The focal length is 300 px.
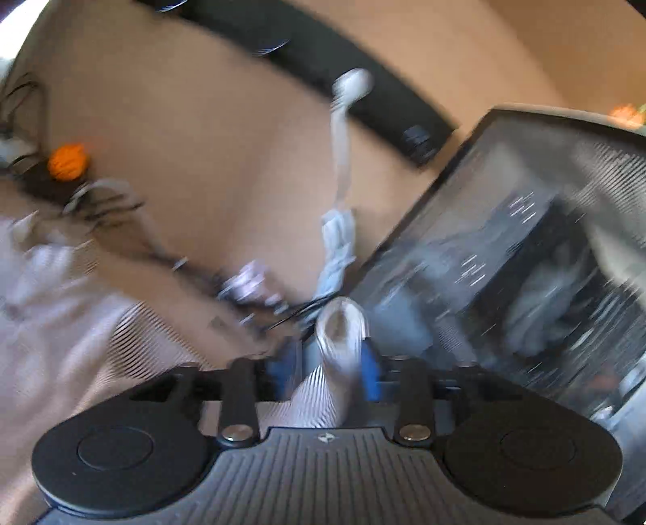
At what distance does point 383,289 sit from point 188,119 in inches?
13.12

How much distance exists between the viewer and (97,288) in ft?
0.840

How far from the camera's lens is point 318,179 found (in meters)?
0.381

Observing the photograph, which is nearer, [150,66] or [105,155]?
[150,66]

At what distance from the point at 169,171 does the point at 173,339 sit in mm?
219

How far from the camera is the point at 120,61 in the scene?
0.265m

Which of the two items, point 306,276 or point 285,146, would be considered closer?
point 285,146

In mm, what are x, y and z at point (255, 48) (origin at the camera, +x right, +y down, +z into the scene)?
(-90, -267, 286)

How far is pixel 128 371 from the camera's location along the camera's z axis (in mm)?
229

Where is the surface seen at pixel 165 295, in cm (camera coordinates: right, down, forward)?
(-20.8, 3.2, 34.4)

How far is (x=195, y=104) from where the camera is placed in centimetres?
31.8

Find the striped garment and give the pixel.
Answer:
(323,388)

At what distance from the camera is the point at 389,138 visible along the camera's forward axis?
0.356 metres

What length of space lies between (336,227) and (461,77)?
0.271 m

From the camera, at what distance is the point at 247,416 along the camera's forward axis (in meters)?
0.062

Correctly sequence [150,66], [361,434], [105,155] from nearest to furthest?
[361,434] → [150,66] → [105,155]

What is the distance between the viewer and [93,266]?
26.8cm

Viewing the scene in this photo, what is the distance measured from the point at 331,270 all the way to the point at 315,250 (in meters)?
0.041
